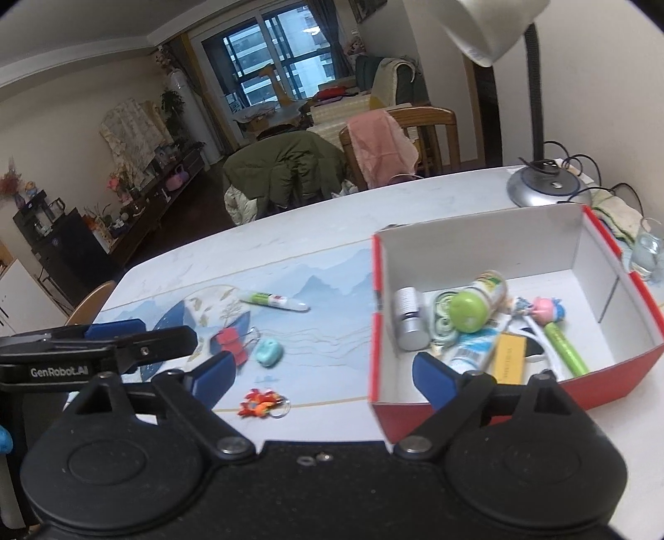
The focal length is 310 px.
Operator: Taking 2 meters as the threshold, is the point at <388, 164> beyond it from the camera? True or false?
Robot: false
